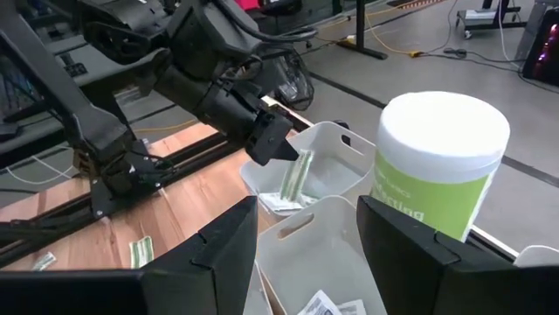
range to the canister from gripper tips (cm): 16.6
